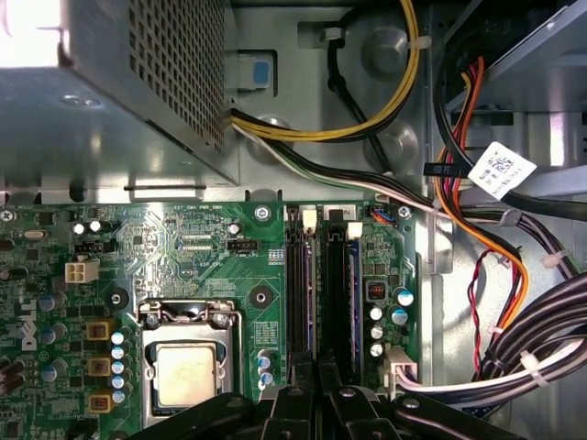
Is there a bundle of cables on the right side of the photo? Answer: Yes, there is
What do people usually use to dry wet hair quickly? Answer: A hair dryer
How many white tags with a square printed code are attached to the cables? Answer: Just one
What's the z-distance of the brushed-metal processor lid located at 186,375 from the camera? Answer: 18.1 centimeters
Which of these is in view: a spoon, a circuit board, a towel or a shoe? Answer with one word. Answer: Board
